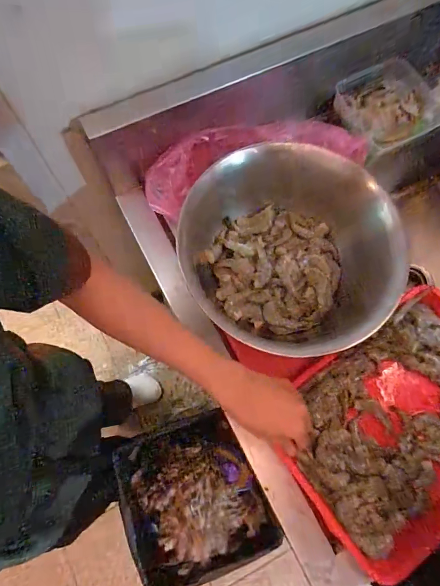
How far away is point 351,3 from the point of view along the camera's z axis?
0.617 meters

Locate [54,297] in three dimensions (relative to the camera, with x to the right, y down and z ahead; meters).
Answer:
(-0.170, 0.006, 0.350)

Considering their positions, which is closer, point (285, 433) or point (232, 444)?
point (285, 433)

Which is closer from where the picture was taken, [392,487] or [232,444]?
[392,487]

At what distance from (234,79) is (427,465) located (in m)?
0.643

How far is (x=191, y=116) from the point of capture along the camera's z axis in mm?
553

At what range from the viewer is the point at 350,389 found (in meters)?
0.541

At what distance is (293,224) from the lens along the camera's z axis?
60.7 centimetres

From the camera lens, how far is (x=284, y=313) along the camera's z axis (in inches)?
21.96

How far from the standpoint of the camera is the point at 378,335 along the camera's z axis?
1.776ft

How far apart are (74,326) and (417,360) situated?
125.3 centimetres

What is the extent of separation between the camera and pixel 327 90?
64.1 centimetres

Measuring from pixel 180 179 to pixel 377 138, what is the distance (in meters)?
0.378

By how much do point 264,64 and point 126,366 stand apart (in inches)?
44.45

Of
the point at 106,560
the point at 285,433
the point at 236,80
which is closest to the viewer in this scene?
the point at 285,433

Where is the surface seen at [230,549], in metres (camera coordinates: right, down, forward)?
(0.022, 0.600, 0.795)

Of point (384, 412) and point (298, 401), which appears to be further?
point (384, 412)

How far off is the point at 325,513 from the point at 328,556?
8.3 centimetres

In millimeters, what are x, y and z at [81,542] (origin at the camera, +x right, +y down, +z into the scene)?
(-476, 853, 1144)

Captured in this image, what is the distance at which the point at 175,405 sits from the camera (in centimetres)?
132.6

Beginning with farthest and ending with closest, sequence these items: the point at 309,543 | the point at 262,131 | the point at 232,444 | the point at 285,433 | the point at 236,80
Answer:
the point at 232,444 > the point at 262,131 > the point at 236,80 > the point at 309,543 > the point at 285,433

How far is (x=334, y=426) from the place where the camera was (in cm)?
52.4

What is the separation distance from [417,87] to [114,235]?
63.6cm
